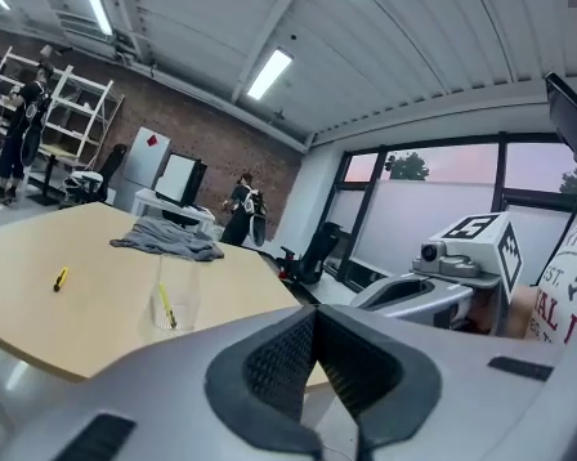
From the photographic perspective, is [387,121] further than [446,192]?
Yes

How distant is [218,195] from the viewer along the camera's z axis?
3.925 meters

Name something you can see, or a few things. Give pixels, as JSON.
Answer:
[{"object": "knife", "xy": [59, 280]}]

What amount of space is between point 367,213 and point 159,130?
410.9cm

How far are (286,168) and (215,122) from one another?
183.0 centimetres

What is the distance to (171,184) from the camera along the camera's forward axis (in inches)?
66.10

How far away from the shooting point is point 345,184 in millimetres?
3353

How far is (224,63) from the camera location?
8.068 ft

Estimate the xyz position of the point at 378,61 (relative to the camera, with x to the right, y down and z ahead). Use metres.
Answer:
(0.924, -1.839, 1.517)

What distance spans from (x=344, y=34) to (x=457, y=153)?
6.211 feet

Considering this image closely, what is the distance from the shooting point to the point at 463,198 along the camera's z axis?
5.229ft

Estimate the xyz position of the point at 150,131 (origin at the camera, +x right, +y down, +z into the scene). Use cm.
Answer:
(-230.7, -154.1, 265.7)

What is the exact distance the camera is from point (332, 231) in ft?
8.182

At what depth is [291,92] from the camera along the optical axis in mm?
2728

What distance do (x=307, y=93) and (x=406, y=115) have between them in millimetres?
1561

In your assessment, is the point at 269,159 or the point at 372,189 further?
the point at 269,159

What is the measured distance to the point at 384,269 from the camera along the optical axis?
7.602 ft

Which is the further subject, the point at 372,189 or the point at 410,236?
the point at 372,189
